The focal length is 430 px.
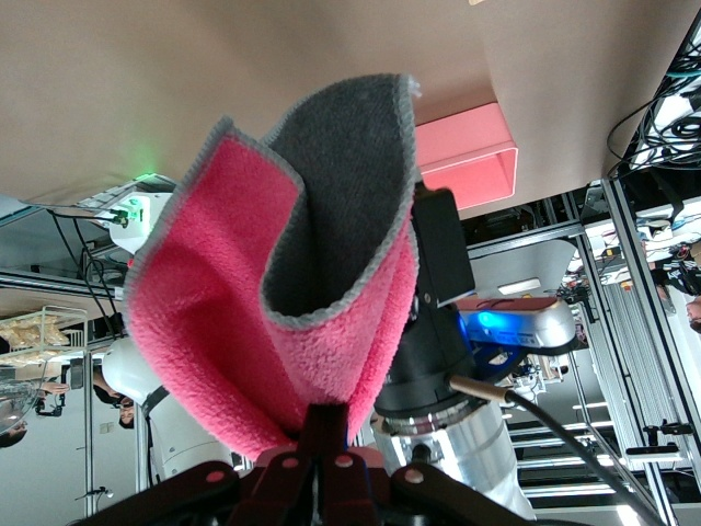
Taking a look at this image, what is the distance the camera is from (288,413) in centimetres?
16.7

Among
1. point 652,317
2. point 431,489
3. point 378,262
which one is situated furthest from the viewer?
point 652,317

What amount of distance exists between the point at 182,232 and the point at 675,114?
1.13 metres

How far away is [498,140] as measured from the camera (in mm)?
774

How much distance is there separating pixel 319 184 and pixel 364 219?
1.03 inches

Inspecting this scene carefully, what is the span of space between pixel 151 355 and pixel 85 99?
1.977ft

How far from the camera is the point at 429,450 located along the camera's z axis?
26.7 centimetres

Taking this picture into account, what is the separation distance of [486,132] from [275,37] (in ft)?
1.38

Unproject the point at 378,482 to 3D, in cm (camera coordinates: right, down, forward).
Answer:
(0.7, 5.8, 11.5)

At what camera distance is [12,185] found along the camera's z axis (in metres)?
0.78

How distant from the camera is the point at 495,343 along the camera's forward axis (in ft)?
1.05

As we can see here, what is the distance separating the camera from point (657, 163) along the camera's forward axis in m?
1.16

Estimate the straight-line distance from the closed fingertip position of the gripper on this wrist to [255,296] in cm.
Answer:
6.0

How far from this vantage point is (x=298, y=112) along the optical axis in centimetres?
17.7

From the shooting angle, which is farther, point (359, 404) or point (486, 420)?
point (486, 420)

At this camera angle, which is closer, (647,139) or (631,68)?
(631,68)

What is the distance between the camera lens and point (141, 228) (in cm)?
89.5

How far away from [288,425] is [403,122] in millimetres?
123

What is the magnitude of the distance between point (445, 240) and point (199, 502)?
21.6cm

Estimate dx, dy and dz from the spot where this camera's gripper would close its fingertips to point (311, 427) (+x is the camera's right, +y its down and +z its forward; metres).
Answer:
(-0.004, -0.009, -0.025)

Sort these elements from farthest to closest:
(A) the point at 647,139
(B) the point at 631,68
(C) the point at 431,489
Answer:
1. (A) the point at 647,139
2. (B) the point at 631,68
3. (C) the point at 431,489

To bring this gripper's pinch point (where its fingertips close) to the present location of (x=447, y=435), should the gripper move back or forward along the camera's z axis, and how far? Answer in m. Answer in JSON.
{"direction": "forward", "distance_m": 0.102}

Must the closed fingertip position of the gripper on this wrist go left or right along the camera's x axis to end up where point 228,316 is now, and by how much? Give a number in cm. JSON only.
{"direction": "left", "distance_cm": 4.1}

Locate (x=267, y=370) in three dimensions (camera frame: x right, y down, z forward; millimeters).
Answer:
(-35, 42, 172)

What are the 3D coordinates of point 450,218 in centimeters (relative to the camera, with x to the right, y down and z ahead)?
(6.4, -3.2, 28.0)

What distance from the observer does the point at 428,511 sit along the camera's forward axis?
0.10 metres

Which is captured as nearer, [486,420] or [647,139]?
[486,420]
